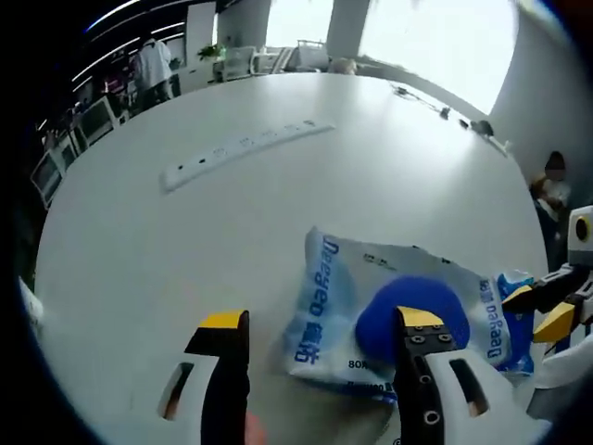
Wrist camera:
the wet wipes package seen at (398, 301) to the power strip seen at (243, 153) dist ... 256 millimetres.
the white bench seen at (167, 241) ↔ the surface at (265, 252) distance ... 104 millimetres.
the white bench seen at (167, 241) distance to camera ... 152 millimetres.
